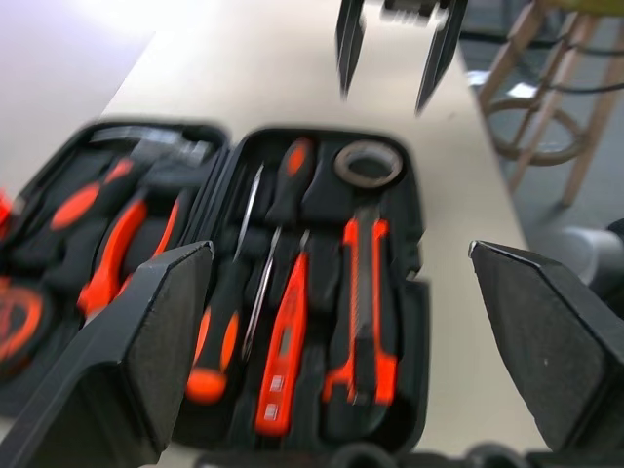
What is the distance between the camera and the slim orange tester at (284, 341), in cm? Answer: 20.7cm.
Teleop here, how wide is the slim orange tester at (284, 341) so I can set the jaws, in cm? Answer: 1.7cm.
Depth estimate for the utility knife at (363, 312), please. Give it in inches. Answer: 8.5in.
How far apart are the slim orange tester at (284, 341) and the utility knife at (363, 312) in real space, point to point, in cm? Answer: 4.7cm.
